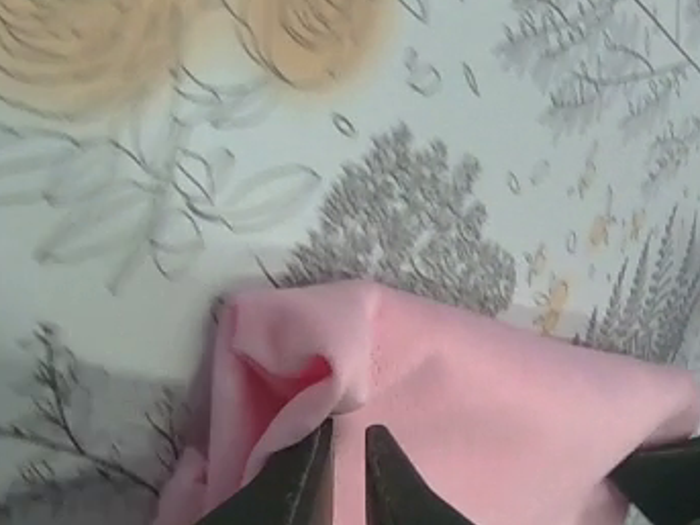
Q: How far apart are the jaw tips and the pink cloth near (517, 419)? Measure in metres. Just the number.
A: 0.072
